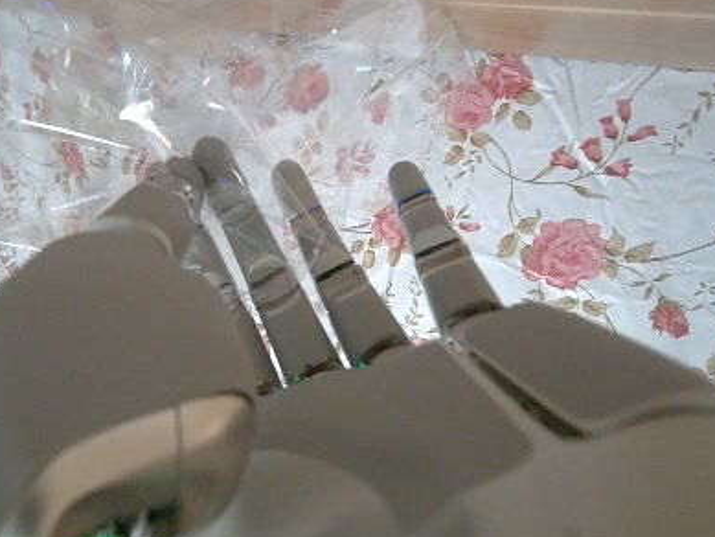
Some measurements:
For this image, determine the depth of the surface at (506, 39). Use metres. Roughly 0.467 metres.
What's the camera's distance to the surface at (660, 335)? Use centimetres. Its depth is about 57.3 centimetres.
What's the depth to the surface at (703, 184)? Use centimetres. The depth is 53.5 centimetres.
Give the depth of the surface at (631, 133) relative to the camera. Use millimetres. Around 533 millimetres.
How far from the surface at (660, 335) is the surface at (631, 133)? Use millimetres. The distance is about 217 millimetres.
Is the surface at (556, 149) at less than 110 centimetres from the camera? yes
